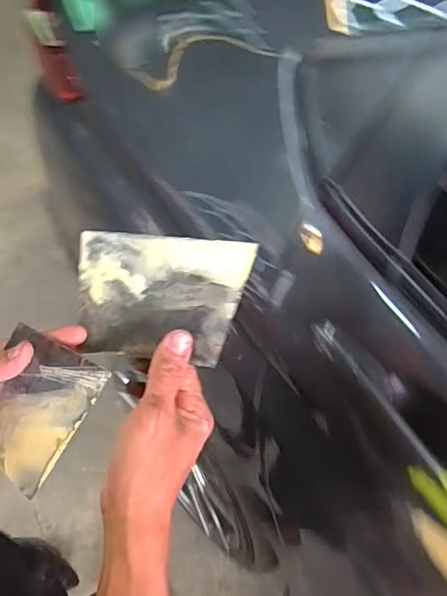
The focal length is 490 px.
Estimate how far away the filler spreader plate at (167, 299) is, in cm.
39.2
